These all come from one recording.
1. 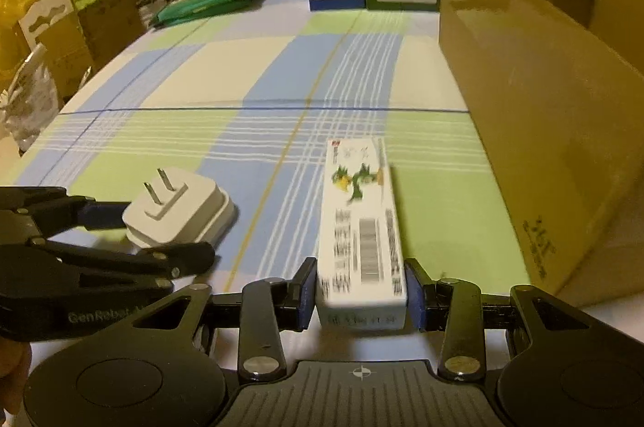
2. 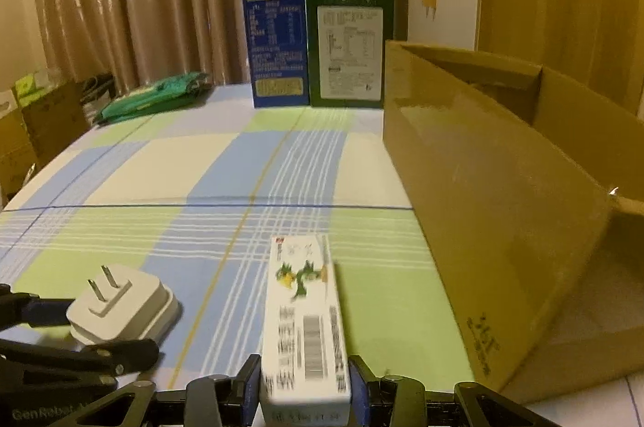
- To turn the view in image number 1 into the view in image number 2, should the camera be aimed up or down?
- up
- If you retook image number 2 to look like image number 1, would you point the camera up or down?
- down
